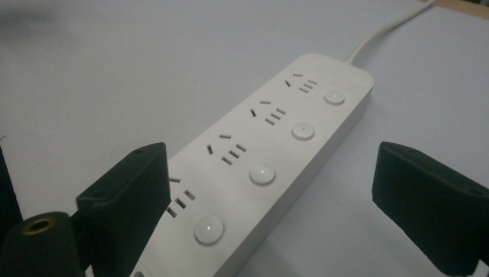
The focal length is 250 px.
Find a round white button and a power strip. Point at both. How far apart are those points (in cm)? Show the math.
Round white button: at (209, 226), depth ≈ 12.4 cm
Power strip: at (243, 170), depth ≈ 14.7 cm
Difference in the image plane ≈ 3.1 cm
Depth difference = 14.7 − 12.4 = 2.3 cm
Total distance = √(difference in the image plane² + depth difference²) = √(3.1² + 2.3²) = 3.9 cm
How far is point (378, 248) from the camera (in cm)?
14.5
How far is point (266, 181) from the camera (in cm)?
13.9
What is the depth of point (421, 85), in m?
0.236
